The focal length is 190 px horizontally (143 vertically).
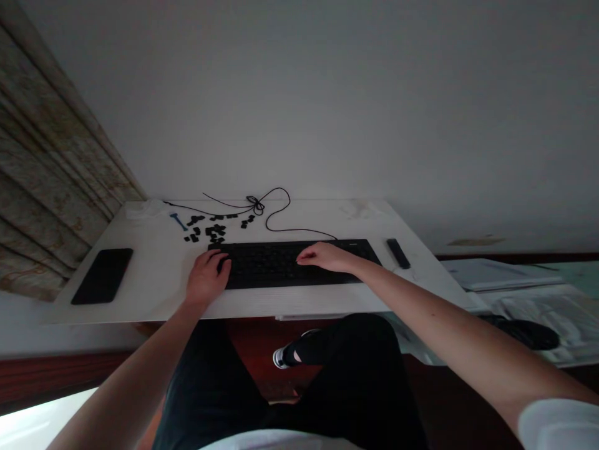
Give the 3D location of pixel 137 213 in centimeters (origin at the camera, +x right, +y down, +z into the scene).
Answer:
(-46.9, -4.3, 48.0)

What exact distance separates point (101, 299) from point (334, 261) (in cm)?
48.5

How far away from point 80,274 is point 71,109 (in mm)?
444

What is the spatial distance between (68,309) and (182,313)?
24.7 centimetres

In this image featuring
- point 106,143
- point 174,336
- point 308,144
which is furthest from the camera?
point 308,144

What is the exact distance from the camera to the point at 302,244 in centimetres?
52.5

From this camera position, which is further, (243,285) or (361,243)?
(361,243)

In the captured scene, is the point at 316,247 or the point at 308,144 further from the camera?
the point at 308,144

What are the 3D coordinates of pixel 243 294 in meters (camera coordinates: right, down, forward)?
(-0.117, 0.191, 0.389)

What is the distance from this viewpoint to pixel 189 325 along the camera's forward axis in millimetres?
305

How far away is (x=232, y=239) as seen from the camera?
0.502m

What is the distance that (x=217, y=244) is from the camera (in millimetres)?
477

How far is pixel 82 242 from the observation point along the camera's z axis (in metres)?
0.360

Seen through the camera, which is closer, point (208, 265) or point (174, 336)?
point (174, 336)

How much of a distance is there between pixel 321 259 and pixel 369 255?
0.574ft

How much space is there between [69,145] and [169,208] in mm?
279

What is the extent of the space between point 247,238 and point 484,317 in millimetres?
644

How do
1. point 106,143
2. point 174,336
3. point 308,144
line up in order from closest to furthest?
point 174,336 → point 106,143 → point 308,144

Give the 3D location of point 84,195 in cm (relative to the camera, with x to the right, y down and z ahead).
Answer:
(-49.5, -9.1, 35.5)

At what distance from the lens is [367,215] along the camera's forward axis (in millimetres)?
656

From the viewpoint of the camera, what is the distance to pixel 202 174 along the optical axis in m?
0.547

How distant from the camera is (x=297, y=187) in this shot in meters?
0.637

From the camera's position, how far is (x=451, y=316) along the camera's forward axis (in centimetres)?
30.2
